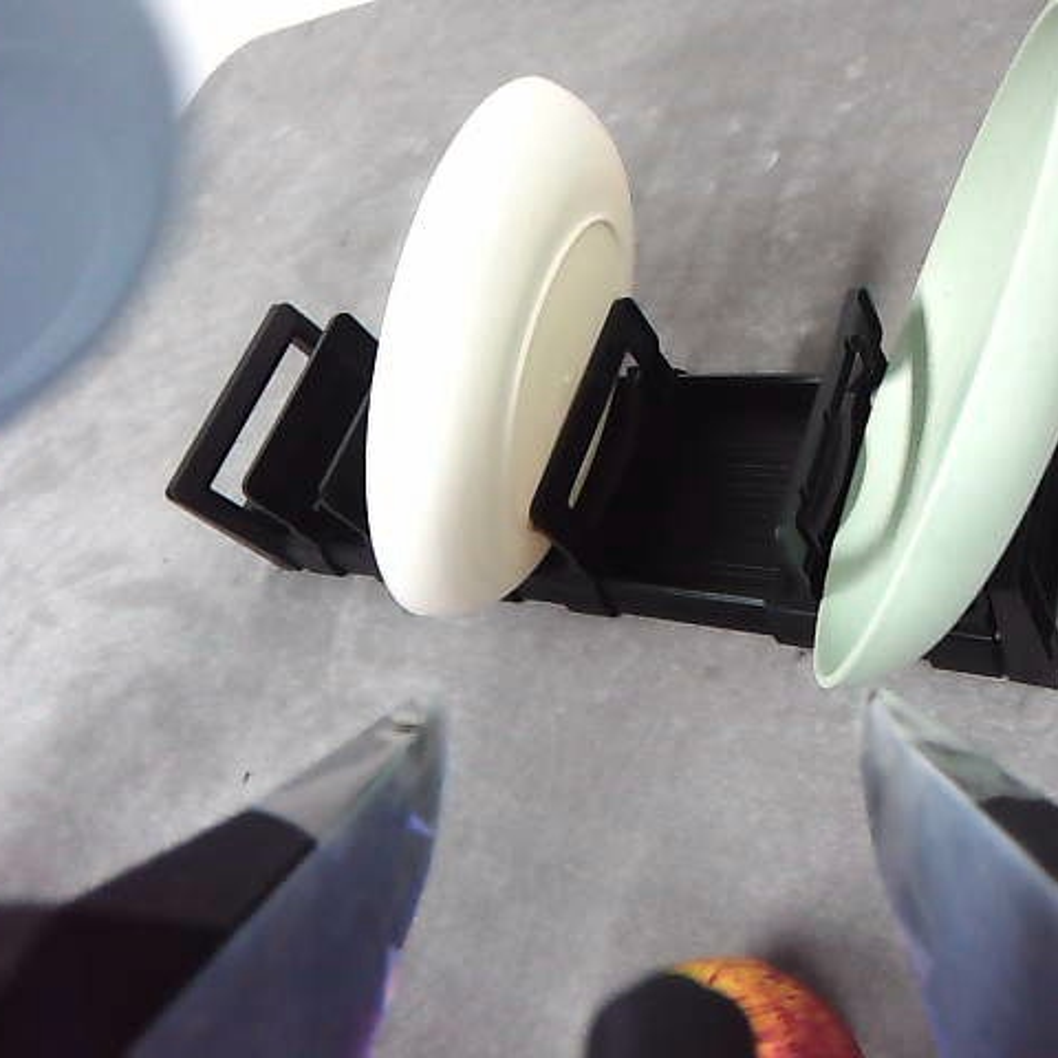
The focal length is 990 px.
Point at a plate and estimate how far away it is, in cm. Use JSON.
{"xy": [519, 247], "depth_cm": 29.7}
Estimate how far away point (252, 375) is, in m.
0.51
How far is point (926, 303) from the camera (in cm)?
37.7
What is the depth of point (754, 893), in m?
0.34
